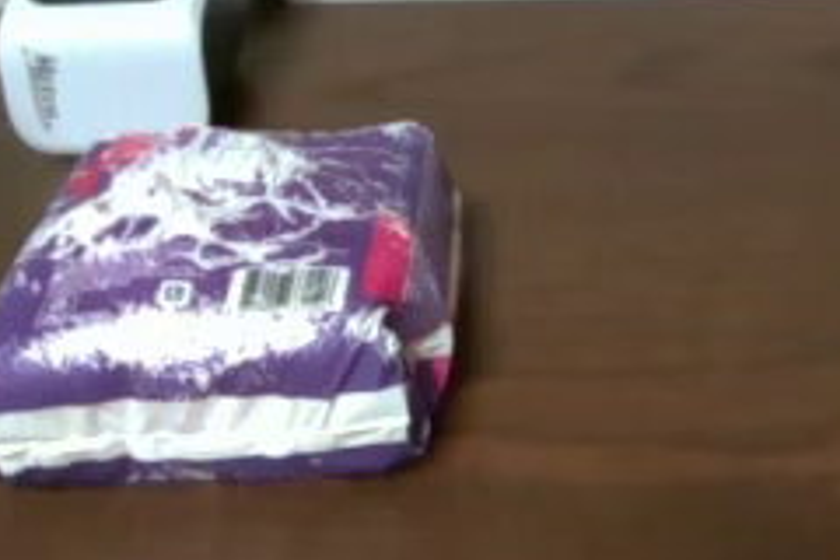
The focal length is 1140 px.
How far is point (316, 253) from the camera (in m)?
0.320
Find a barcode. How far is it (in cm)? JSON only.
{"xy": [271, 285], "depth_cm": 31.1}
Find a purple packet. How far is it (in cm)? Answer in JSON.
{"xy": [208, 344], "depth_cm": 30.0}
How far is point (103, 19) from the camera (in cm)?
46.9
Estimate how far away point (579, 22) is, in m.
0.587
